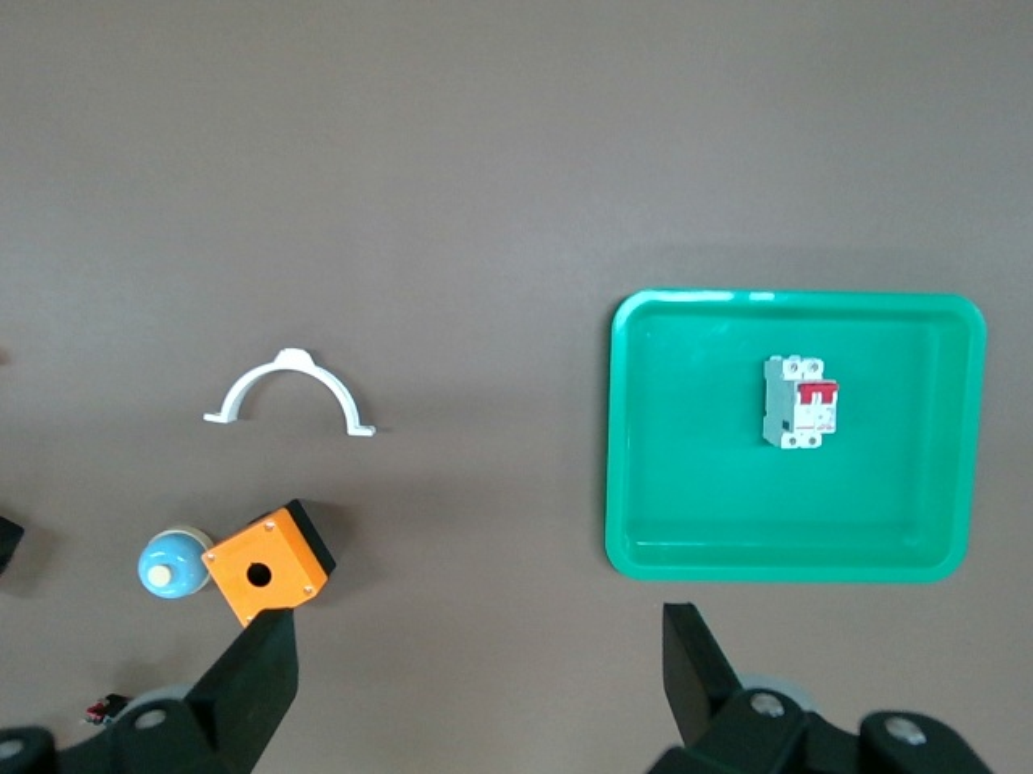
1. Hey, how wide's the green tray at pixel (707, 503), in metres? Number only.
0.327
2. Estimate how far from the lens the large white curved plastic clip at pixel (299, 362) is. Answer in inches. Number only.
22.0
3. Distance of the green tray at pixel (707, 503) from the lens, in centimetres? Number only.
58.9
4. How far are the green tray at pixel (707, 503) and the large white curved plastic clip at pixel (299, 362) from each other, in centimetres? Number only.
39.9
